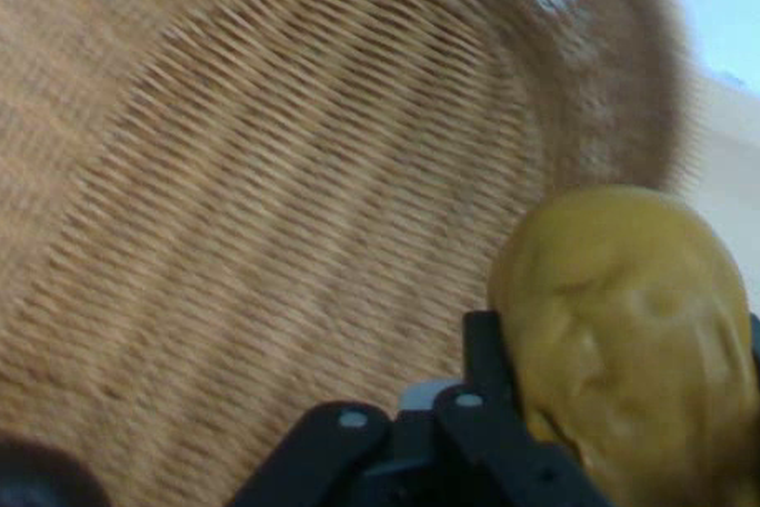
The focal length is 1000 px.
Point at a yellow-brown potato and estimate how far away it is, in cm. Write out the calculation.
Location: (618, 292)
Edge pixels: (517, 377), (751, 340)
Span in the image = sqrt((751 - 517)^2 + (377 - 340)^2) = 237 px
Physical span: about 3.6 cm
Distance = focal length * physical span / span in the image = 1000 * 3.6 / 237 = 15.2 cm
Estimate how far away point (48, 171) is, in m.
0.383
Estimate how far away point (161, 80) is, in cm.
39.8
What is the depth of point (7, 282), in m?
0.375
